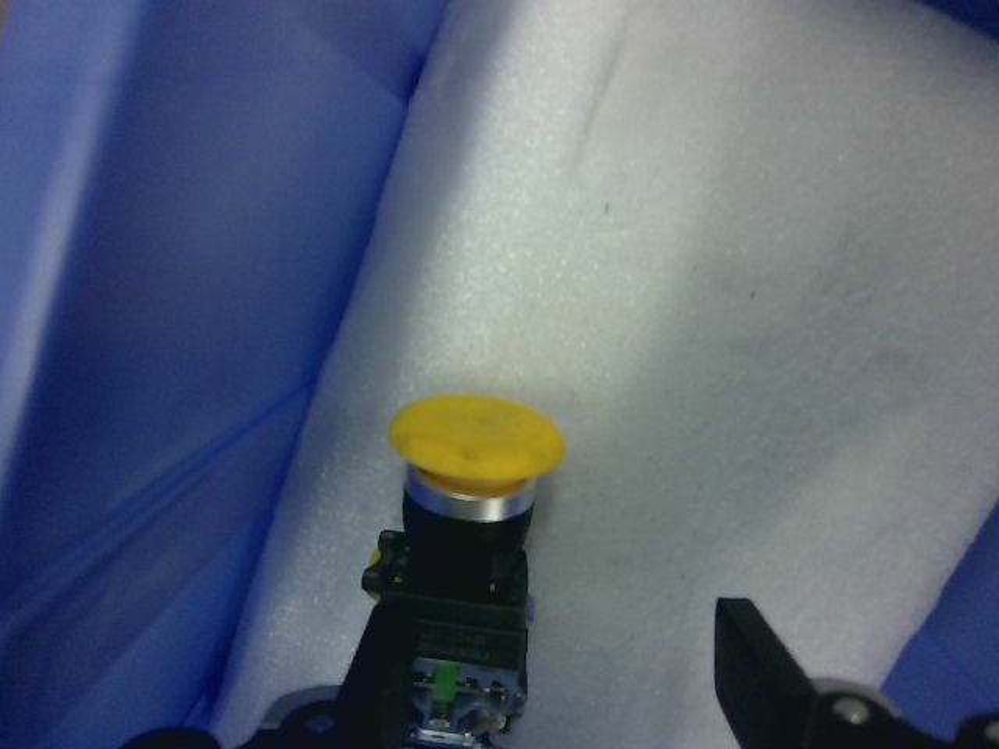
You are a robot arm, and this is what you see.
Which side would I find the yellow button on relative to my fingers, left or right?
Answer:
left
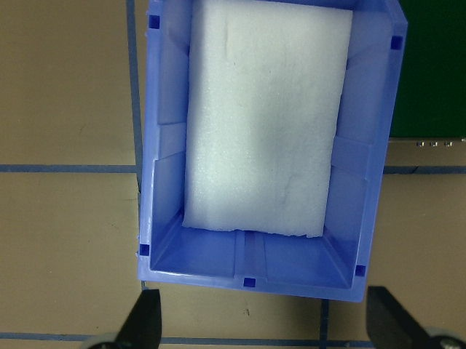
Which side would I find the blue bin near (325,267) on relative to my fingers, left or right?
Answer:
right
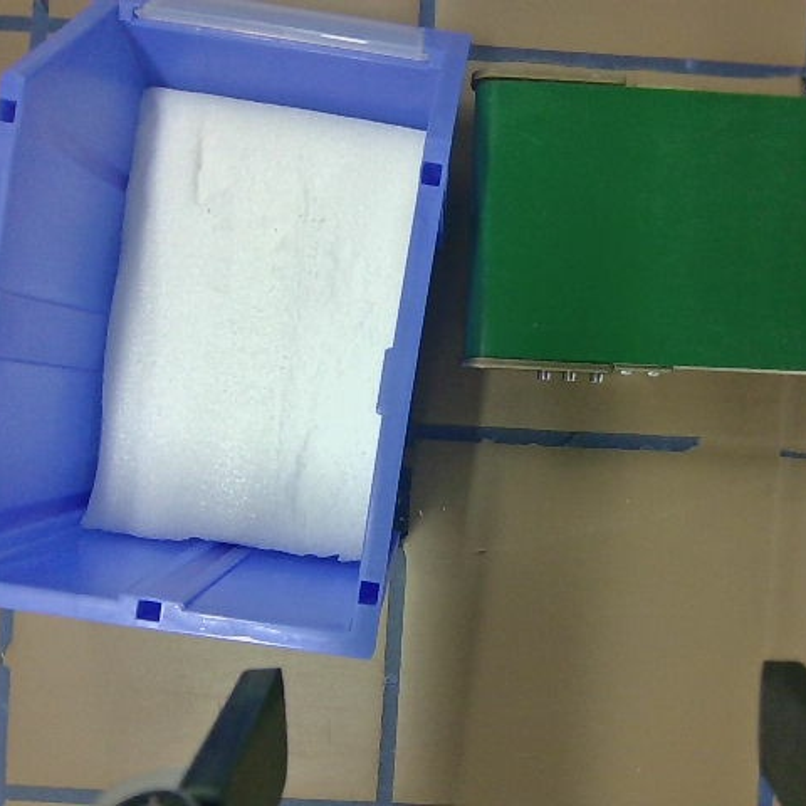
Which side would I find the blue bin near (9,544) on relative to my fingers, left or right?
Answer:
left
